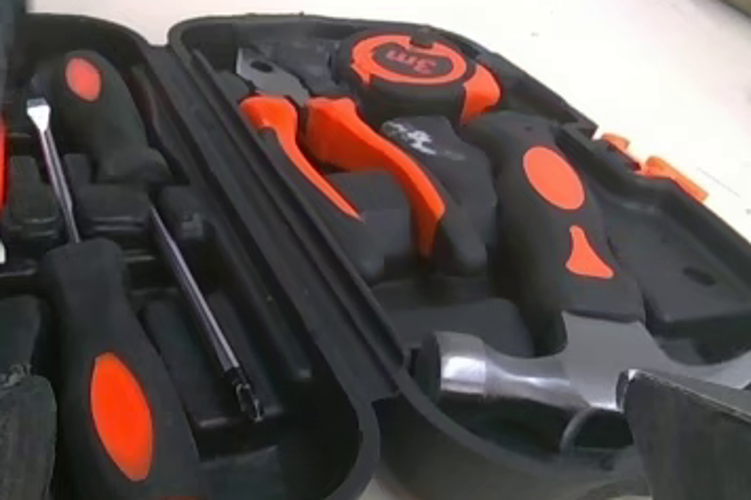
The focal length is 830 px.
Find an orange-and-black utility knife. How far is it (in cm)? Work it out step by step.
Pixel: (401, 72)
Opposite edges: (338, 77), (494, 77)
Size in the image = 494 - 338 = 156 px
Physical size ~ 6.4 cm
Depth = focal length * physical size / size in the image = 830 * 6.4 / 156 = 34.1 cm
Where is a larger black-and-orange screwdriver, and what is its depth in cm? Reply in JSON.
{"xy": [136, 477], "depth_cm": 15.6}
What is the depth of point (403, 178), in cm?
26.6
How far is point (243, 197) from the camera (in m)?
0.240
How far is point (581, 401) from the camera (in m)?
0.197
